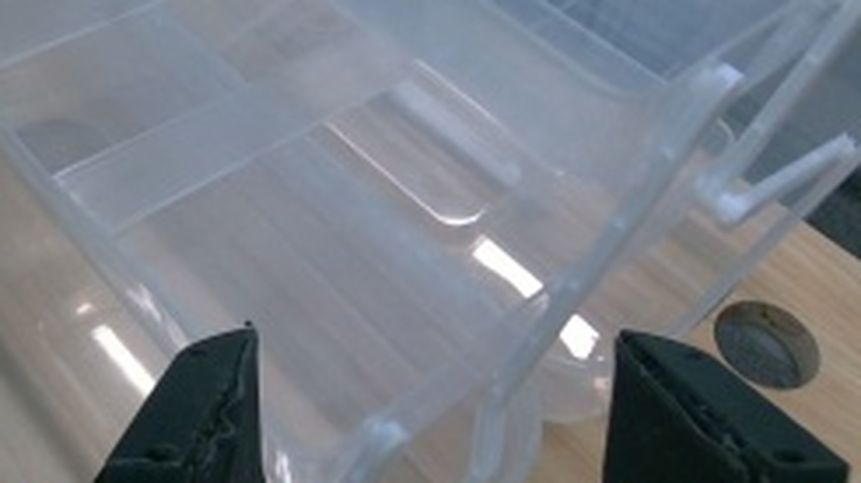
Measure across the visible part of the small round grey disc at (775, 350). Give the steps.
True span ≈ 5.1 cm
Opposite edges: (714, 319), (817, 371)
Span in pixels = √((817 - 714)² + (371 - 319)²) = 115 px
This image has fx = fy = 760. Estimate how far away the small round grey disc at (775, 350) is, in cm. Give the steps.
Distance from the camera = focal length × true span / span in pixels = 760 × 5.1 / 115 = 33.7 cm
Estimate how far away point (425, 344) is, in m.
0.336
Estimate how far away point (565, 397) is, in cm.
32.4
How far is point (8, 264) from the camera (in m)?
0.348
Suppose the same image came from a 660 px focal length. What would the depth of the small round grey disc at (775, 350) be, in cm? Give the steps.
Distance from the camera = focal length × true span / span in pixels = 660 × 5.1 / 115 = 29.3 cm
